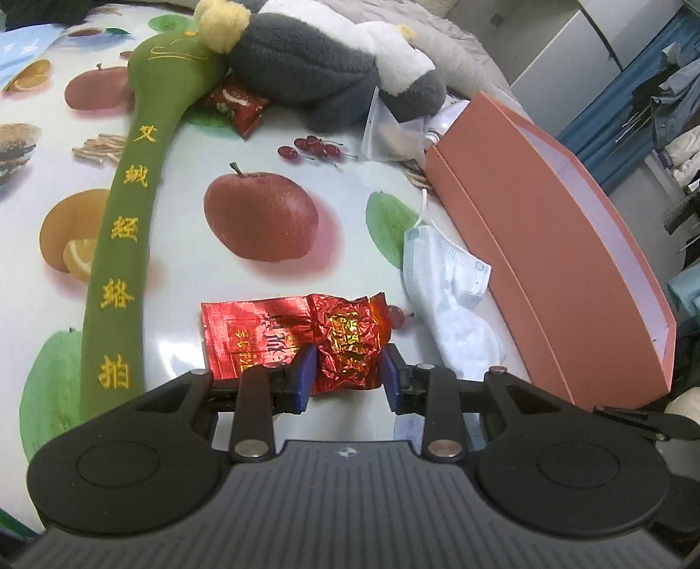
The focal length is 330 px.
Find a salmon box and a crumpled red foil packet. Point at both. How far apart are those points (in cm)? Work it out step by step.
Salmon box: at (546, 244), depth ≈ 24.5 cm
Crumpled red foil packet: at (345, 342), depth ≈ 16.1 cm
Offset across the image ≈ 18.2 cm
Depth offset = 24.5 - 16.1 = 8.4 cm
Distance = sqrt(offset across the image^2 + depth offset^2) = sqrt(18.2^2 + 8.4^2) = 20.0 cm
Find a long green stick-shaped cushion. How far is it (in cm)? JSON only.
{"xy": [127, 228], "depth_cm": 13.7}
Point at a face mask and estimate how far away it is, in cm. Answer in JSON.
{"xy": [450, 280], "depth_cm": 23.1}
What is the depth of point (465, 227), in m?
0.319
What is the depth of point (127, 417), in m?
0.060
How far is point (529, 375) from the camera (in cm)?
25.9
